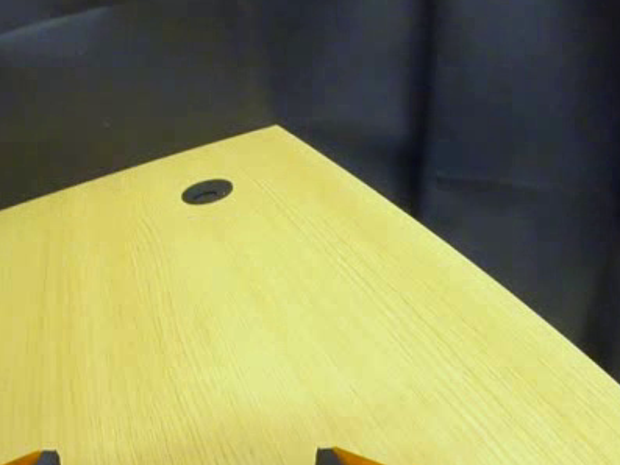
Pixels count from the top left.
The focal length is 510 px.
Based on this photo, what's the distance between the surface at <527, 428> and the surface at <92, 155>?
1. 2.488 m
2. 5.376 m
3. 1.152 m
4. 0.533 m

4

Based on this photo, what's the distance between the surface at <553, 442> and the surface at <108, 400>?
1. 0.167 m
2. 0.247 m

2

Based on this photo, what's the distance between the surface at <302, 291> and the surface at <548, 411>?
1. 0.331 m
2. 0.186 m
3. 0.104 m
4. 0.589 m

2

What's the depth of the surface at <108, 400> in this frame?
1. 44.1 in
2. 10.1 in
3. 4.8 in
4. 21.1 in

2

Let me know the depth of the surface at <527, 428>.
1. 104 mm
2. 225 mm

2

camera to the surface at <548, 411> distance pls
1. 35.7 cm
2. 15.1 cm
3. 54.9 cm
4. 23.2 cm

4

